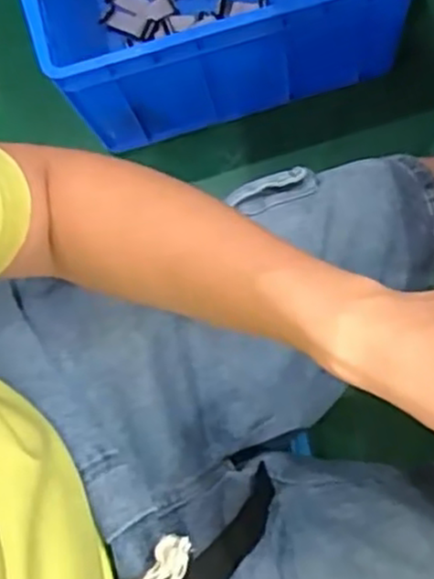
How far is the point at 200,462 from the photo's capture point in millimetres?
520

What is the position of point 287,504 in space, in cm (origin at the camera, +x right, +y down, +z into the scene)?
(5.6, 16.5, 56.9)

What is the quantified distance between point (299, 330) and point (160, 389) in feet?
0.588

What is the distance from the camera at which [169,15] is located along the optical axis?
50.15 inches

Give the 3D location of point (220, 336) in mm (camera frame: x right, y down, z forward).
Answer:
(4, 33, 530)

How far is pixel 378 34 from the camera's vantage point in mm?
1063

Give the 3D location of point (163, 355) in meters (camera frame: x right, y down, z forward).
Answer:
(-0.036, 0.044, 0.504)

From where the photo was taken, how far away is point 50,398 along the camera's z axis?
0.468 m

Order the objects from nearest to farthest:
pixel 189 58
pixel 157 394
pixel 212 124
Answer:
1. pixel 157 394
2. pixel 189 58
3. pixel 212 124

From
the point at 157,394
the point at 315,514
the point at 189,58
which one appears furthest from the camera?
the point at 189,58

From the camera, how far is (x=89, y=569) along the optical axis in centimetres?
40.8

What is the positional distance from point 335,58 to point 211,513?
2.681 feet

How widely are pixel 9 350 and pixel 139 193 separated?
0.492ft

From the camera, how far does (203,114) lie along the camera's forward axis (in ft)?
3.789

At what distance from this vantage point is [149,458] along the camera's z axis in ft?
1.627

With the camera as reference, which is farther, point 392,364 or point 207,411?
point 207,411

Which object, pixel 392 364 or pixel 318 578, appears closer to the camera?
pixel 392 364

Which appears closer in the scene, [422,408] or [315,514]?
[422,408]

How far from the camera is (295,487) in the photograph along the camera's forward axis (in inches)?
23.48

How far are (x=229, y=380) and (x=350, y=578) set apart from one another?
16.1 centimetres

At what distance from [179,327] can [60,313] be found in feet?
0.270

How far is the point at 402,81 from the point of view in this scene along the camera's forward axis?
1199 millimetres

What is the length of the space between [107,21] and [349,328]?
3.688ft
